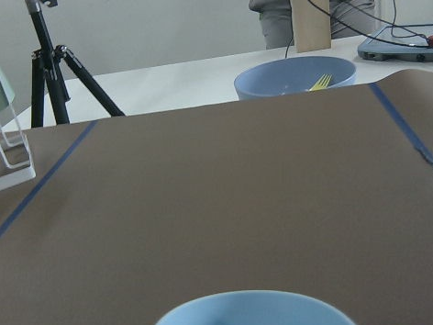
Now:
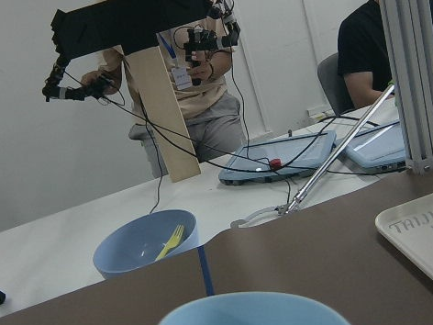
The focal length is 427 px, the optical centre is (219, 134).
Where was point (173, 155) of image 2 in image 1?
[306, 20]
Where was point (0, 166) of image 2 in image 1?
[106, 28]
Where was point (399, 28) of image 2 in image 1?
out of view
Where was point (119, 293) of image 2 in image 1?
[276, 109]
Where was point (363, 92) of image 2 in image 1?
out of view
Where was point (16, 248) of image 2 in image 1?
[132, 85]
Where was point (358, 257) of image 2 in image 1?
out of view
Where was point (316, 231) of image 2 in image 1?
out of view
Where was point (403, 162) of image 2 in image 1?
out of view
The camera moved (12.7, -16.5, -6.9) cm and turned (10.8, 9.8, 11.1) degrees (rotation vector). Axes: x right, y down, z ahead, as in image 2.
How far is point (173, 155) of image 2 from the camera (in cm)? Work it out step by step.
Same point in image 1: (306, 20)
Lens distortion: small
With the camera's turn undone = (306, 20) rotated by (-10.8, -9.8, -11.1) degrees = (216, 97)
Parallax in y = 97 - 155 = -58 px
Pixels from centre = 97 - 134 = -37 px
Depth = (focal length * move down - pixels from centre * move ahead) / parallax = (427 * (-16.5) - (-37) * (-6.9)) / (-58) = (-7045.5 - 255.3) / (-58) = -7300.8 / (-58) = 125.9 cm
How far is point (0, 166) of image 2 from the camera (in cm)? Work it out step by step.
Same point in image 1: (106, 28)
Lens distortion: small
With the camera's turn undone = (106, 28) rotated by (-10.8, -9.8, -11.1) degrees = (16, 138)
Parallax in y = 138 - 166 = -28 px
Pixels from centre = 138 - 134 = 4 px
Depth = (focal length * move down - pixels from centre * move ahead) / parallax = (427 * (-16.5) - 4 * (-6.9)) / (-28) = (-7045.5 - (-27.6)) / (-28) = -7017.9 / (-28) = 250.6 cm
